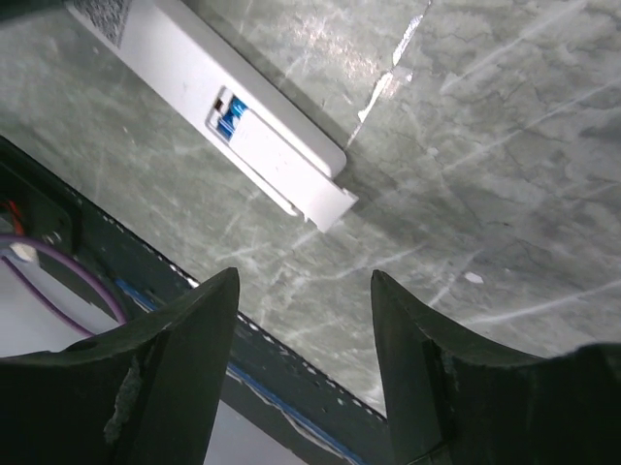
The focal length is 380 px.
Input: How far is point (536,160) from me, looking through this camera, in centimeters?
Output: about 14.6 centimeters
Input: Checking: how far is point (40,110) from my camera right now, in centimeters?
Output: about 25.7 centimeters
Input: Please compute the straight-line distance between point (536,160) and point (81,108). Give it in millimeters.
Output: about 255 millimeters
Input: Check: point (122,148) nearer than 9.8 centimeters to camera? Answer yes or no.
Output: no
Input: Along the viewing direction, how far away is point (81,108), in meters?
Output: about 0.238 meters
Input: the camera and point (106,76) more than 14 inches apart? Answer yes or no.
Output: no
